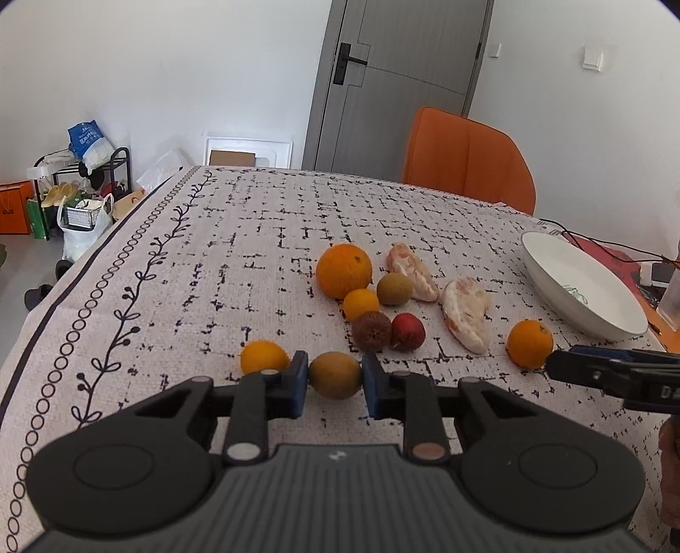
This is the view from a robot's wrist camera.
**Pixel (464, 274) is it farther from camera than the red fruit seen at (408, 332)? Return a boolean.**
true

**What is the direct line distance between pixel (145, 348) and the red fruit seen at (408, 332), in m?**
0.164 m

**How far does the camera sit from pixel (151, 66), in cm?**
114.6 cm

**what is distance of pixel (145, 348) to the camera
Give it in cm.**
16.4 cm

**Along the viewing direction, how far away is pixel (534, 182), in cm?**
110.7 cm

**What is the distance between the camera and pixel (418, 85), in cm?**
143.7 cm

